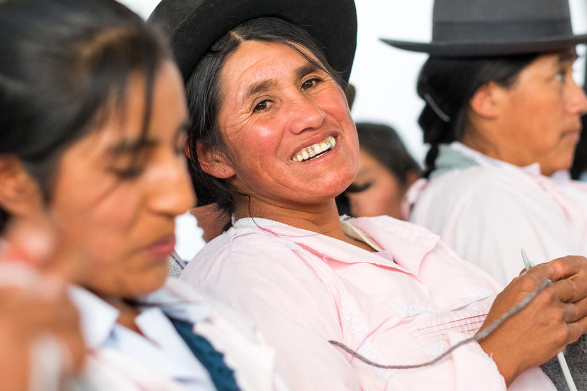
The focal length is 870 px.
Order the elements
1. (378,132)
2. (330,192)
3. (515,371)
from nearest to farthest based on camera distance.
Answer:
(515,371) → (330,192) → (378,132)

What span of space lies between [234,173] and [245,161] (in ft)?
0.24

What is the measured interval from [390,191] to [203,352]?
215 cm

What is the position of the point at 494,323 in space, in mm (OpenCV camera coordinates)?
(387, 246, 1647)

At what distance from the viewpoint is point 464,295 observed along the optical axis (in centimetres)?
199

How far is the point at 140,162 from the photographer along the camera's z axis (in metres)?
1.14

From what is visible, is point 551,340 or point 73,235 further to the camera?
point 551,340

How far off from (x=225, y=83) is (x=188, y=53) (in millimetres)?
108

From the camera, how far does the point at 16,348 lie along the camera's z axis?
86 cm

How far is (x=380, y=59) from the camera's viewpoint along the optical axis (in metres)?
4.01

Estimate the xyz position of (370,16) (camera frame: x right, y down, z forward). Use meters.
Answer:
(0.35, -0.82, 3.94)

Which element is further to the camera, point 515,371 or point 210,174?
point 210,174

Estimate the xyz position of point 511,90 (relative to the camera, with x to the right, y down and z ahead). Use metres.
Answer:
(0.70, -0.33, 2.72)

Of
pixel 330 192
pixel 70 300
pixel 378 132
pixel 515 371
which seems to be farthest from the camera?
pixel 378 132

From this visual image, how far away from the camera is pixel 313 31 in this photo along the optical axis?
87.5 inches

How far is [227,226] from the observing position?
225cm

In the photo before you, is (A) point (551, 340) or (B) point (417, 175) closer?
(A) point (551, 340)

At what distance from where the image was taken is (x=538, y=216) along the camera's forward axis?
2373 mm

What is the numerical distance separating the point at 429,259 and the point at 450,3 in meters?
1.12

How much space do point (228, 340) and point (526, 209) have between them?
129 cm

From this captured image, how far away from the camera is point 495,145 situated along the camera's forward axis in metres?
2.78

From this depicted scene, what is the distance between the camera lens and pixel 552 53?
2738mm

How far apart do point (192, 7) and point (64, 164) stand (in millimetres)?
1016
